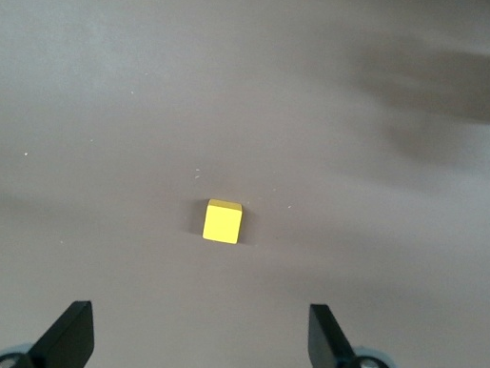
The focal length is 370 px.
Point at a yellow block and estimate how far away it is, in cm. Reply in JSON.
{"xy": [223, 215], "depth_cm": 52.0}
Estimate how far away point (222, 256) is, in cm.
57.7
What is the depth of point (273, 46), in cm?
53.0
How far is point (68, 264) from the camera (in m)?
0.584
